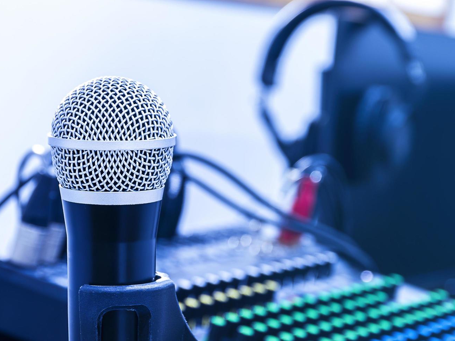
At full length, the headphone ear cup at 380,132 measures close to 7.7 cm.
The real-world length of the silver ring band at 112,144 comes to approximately 5.3 cm.
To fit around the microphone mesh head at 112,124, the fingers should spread 5.3 cm.
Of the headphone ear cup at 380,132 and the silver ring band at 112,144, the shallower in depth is the silver ring band.
